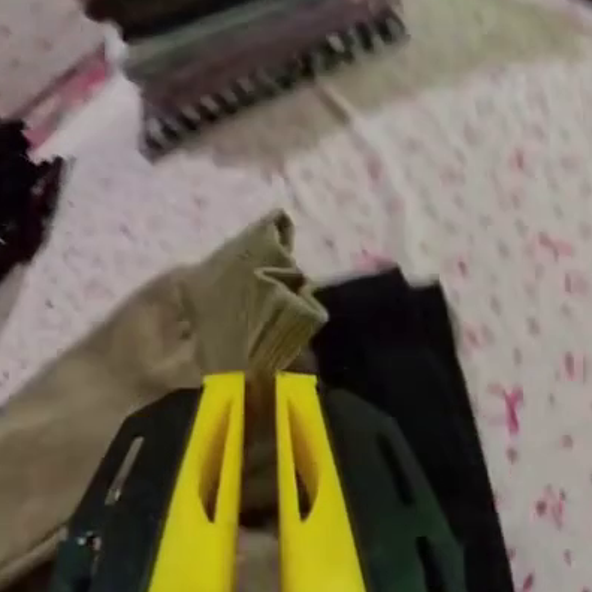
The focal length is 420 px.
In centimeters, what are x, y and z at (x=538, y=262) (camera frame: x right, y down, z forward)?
(17.0, -2.9, 27.2)

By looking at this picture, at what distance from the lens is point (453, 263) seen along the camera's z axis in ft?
0.983

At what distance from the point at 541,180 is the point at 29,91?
349.2cm

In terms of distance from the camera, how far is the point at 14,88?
2575 millimetres

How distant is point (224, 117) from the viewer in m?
0.589

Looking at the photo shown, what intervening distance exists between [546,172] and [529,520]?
26.5 cm

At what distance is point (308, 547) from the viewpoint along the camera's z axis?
2.54 inches

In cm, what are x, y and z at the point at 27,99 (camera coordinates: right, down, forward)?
(-195.5, -159.9, 265.4)

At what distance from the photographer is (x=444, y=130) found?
38.8 centimetres

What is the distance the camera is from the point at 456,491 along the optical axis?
19.9 centimetres

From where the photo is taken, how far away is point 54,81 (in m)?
2.627

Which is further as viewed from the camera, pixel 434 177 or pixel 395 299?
pixel 434 177

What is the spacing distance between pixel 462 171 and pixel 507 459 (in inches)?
9.53

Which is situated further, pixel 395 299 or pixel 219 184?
pixel 219 184

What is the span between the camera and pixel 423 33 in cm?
52.5

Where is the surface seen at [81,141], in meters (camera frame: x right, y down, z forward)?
(-0.496, -0.390, 0.902)

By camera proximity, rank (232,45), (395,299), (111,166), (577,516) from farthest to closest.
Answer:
(111,166)
(232,45)
(395,299)
(577,516)

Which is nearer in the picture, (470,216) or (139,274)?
(470,216)

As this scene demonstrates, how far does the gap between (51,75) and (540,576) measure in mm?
3556

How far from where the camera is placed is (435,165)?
0.365m

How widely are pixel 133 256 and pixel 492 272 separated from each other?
39.3 centimetres

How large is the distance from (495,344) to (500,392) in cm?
3.3

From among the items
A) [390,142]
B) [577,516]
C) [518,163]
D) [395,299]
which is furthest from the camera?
[390,142]
